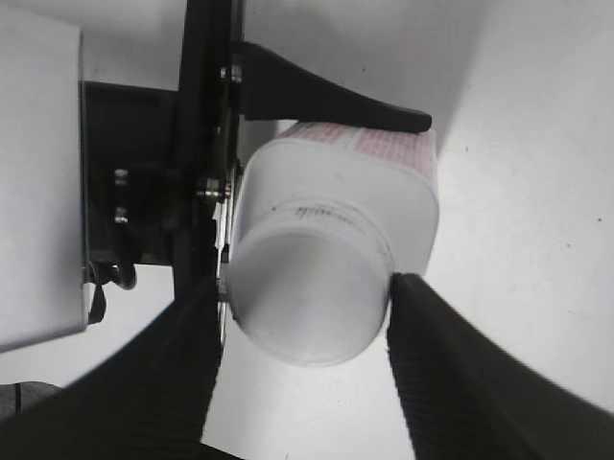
Which object lies further away from the lens, the point at (397, 400) or the cap? Reply in plain English. The point at (397, 400) lies farther out.
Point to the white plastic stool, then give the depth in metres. No white plastic stool in view, so I can't say.
